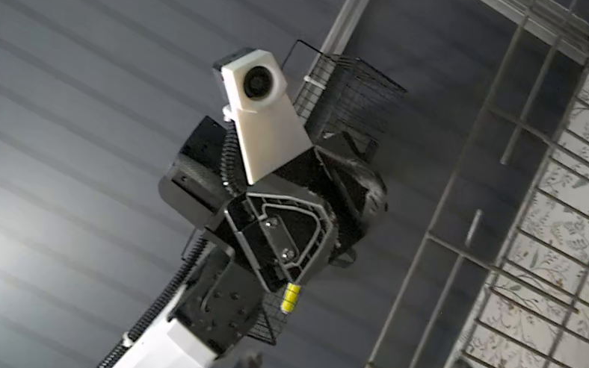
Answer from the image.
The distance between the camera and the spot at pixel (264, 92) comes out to 33 cm.
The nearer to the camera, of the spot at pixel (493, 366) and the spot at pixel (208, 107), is the spot at pixel (493, 366).
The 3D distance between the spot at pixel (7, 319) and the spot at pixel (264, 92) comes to 69 cm.
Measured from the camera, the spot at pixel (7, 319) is 85 cm away.
